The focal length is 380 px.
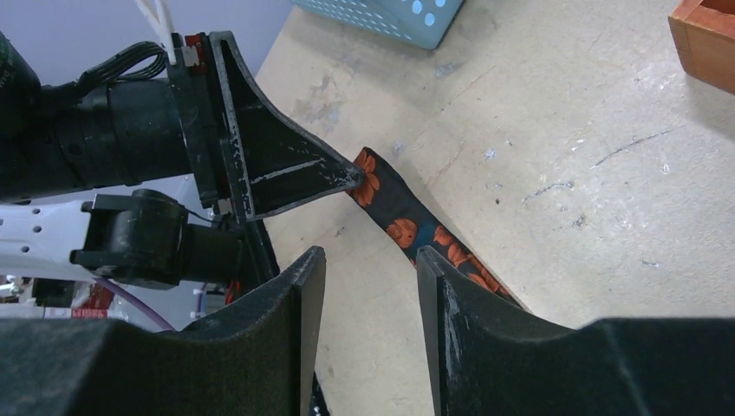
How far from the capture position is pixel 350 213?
0.330m

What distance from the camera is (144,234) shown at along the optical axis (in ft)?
1.109

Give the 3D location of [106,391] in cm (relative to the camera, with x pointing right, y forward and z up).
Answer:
(-2.4, 3.3, -1.6)

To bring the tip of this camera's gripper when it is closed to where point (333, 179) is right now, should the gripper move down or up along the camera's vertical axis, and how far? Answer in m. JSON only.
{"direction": "up", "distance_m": 0.038}

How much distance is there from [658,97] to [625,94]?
15 mm

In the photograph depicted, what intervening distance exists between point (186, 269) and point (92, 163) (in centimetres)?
21.3

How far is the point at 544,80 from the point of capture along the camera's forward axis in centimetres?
22.7

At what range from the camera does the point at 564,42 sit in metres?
0.222

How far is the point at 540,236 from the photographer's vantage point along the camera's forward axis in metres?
0.208

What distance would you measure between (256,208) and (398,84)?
17.3 cm

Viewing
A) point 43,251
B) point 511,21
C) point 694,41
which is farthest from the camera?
point 43,251

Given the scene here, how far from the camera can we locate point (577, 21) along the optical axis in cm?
21.9

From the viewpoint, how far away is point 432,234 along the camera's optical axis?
0.803ft

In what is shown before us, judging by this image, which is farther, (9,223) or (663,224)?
(9,223)

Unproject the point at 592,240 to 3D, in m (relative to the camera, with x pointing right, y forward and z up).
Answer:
(0.110, 0.189, -0.013)

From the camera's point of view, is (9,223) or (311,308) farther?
(9,223)

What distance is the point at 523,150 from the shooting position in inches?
8.92

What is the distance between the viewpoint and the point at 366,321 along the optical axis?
0.947 feet

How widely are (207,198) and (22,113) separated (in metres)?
0.086

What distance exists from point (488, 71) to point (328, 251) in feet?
0.647

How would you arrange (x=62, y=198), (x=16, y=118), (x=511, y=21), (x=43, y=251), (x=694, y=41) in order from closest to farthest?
1. (x=694, y=41)
2. (x=16, y=118)
3. (x=511, y=21)
4. (x=43, y=251)
5. (x=62, y=198)

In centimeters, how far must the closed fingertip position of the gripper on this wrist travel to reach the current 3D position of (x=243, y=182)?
9.6

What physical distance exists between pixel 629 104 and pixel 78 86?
0.922 feet

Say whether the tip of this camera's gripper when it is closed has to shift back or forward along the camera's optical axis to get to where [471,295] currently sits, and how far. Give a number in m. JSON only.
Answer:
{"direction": "back", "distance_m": 0.057}

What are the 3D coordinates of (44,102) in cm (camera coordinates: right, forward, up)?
(-16.0, 18.1, 5.4)

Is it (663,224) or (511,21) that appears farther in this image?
(511,21)

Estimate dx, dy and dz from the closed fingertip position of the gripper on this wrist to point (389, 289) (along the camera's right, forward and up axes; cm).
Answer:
(1.3, 12.9, -4.1)
